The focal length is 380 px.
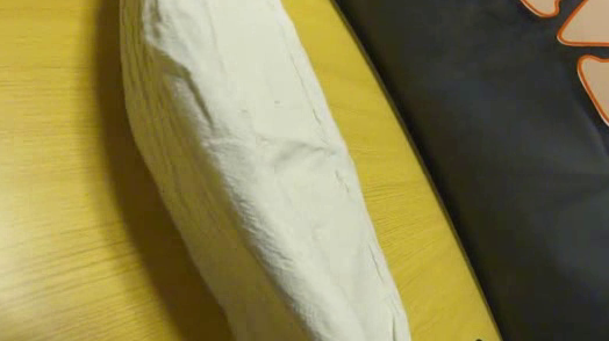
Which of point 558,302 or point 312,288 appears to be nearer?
point 312,288

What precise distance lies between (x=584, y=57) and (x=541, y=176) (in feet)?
0.899

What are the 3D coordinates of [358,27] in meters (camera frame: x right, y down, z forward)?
(0.096, -0.354, 0.747)

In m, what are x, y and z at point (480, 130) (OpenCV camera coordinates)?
(0.322, -0.097, 0.646)

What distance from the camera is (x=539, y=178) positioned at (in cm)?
58.5

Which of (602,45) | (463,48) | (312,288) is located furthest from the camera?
(463,48)

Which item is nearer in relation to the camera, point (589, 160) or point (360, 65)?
point (589, 160)

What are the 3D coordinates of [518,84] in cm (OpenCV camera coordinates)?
(37.0, -19.9, 58.5)

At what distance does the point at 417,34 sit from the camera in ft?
2.225

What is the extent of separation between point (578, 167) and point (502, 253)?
248mm

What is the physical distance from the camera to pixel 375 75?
735 mm

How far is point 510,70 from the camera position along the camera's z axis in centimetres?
59.0

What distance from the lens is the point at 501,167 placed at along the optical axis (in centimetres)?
63.0

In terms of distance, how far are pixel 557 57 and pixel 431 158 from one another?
0.340m

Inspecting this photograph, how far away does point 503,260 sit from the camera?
64.3 centimetres

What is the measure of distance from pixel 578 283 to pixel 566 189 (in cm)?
22.2

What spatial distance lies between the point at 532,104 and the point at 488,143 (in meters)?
0.121

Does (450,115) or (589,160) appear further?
(450,115)

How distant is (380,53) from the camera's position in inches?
29.07

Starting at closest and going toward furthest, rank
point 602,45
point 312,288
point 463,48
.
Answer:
point 312,288 → point 602,45 → point 463,48

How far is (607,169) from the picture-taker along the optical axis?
504 mm

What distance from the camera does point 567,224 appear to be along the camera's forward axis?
557 millimetres

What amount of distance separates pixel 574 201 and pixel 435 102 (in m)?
0.342
